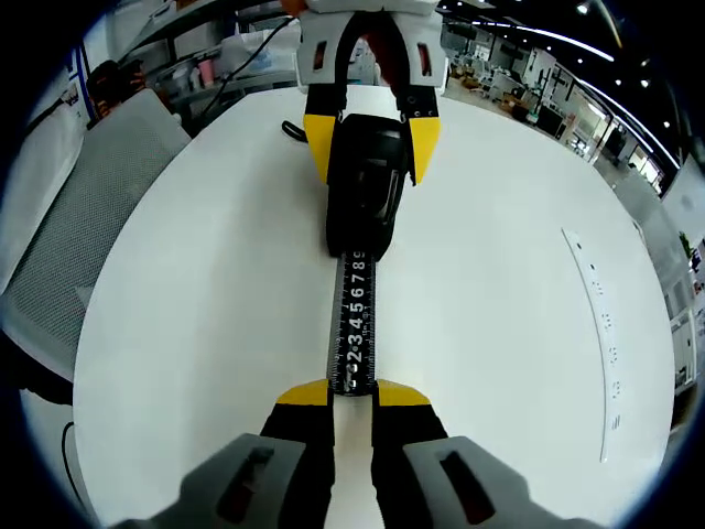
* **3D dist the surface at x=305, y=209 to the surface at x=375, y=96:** 14.5 inches.
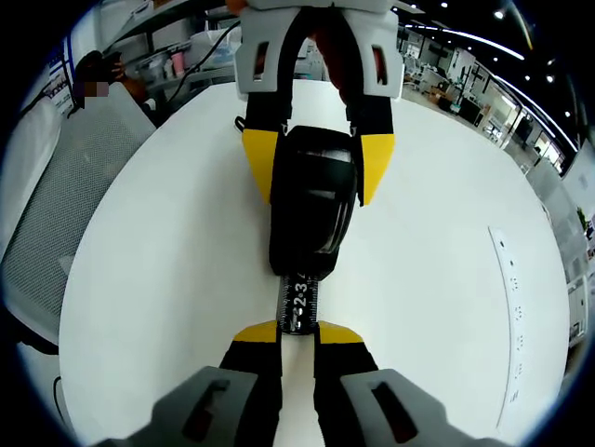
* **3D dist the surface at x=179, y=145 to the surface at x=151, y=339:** 10.2 inches.
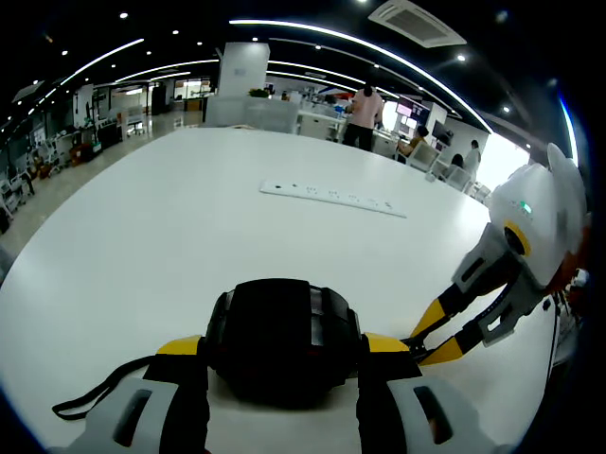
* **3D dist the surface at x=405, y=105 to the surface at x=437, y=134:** 41.4 inches.
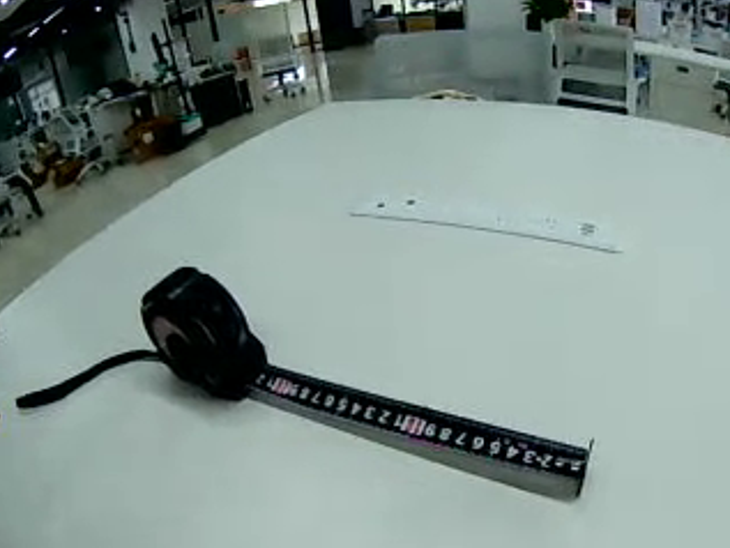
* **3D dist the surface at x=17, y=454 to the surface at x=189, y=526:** 8.2 inches.
